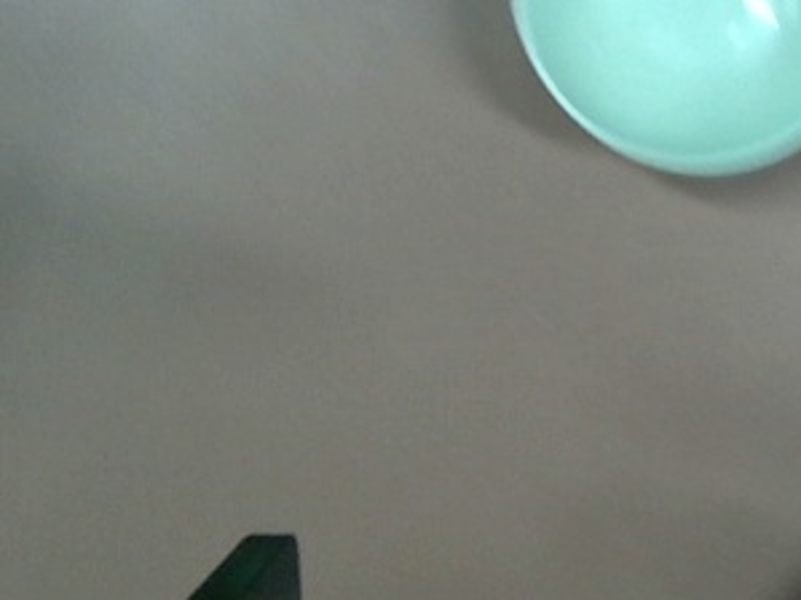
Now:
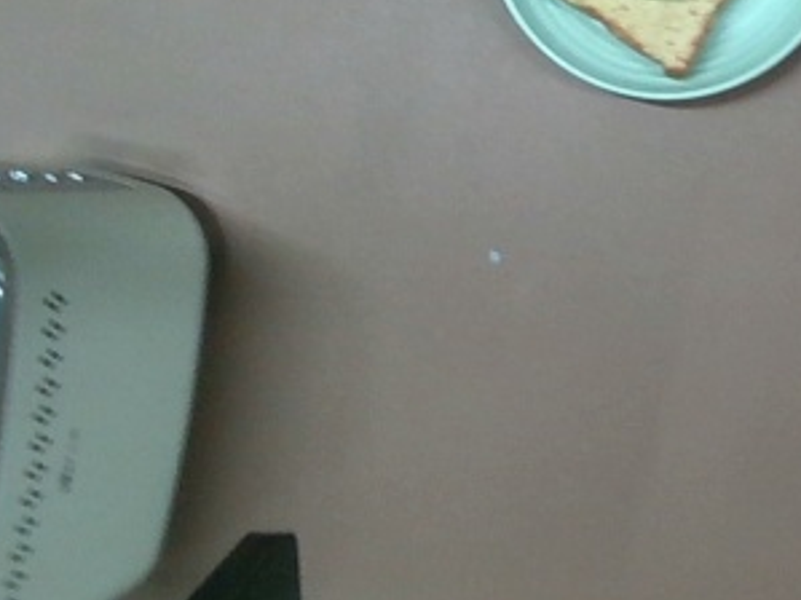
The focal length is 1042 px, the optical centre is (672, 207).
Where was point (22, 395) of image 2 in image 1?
out of view
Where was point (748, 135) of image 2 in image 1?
out of view
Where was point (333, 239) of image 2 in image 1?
out of view
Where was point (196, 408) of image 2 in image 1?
out of view
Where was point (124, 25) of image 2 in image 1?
out of view
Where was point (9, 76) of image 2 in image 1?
out of view
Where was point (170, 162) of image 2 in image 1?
out of view
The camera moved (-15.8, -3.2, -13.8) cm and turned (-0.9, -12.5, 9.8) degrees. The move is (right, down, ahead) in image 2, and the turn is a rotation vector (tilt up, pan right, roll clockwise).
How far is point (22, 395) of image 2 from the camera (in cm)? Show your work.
Match in image 1: out of view, so can't triangulate
Depth ≈ 45.7 cm
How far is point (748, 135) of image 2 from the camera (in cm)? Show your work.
Match in image 1: out of view, so can't triangulate
Depth ≈ 57.9 cm
